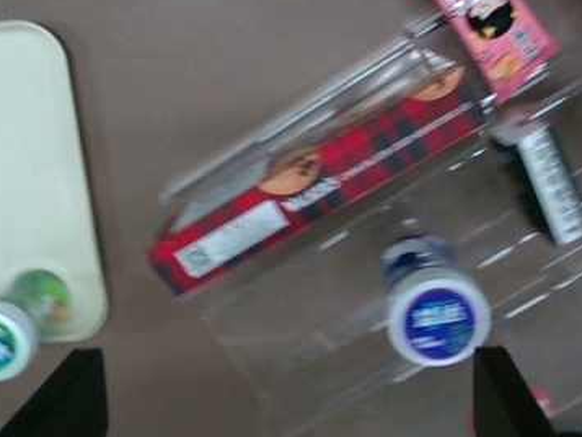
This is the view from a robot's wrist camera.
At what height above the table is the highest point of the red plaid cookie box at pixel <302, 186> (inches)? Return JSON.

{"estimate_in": 4.5}

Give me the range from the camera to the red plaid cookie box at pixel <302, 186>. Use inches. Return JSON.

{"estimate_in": 15.8}

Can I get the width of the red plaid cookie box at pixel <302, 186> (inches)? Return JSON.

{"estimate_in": 1.8}

